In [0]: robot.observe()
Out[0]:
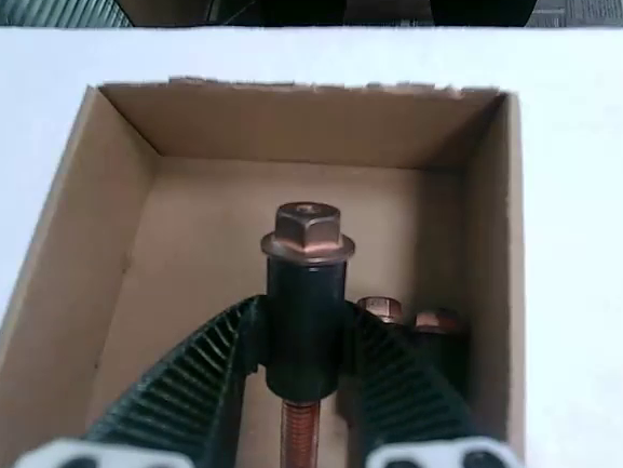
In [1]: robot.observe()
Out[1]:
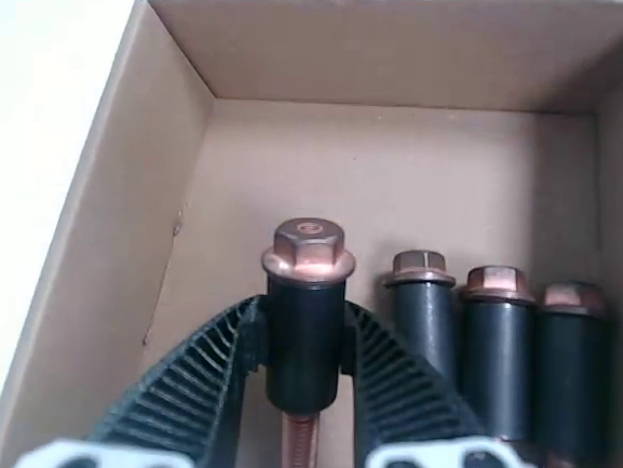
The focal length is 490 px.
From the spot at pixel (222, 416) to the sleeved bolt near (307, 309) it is 34 mm.
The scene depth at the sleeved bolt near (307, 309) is 117 mm.
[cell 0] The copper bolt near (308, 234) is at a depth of 114 mm.
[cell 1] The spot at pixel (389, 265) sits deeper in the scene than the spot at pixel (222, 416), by 74 mm.
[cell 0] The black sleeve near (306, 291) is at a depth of 119 mm.
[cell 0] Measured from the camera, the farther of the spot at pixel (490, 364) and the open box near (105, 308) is the open box near (105, 308).
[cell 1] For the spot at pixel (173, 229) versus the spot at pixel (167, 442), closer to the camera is the spot at pixel (167, 442).
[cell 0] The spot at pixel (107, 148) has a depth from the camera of 201 mm.
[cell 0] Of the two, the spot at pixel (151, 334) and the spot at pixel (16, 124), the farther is the spot at pixel (16, 124).
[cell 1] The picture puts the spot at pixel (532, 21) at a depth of 138 mm.
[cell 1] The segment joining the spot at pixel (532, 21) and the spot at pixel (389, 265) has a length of 84 mm.
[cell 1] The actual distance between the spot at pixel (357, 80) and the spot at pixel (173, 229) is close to 87 mm.
